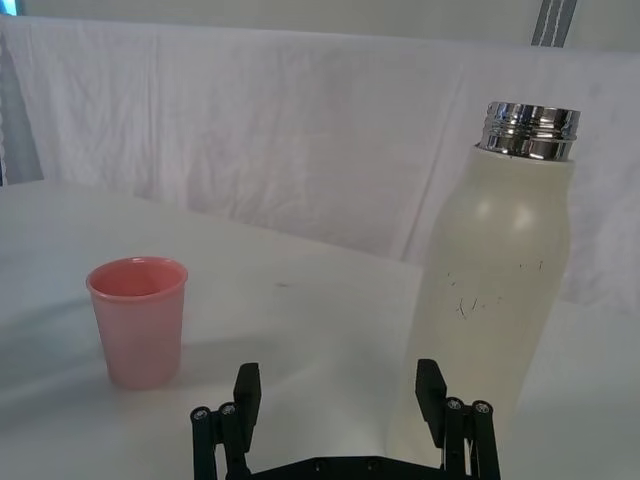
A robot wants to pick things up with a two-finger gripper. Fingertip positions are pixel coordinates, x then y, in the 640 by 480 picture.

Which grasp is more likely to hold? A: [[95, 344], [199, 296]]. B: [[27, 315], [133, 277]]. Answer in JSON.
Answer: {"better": "A", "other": "misses"}

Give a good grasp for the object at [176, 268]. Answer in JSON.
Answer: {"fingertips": [[72, 317], [202, 302]]}

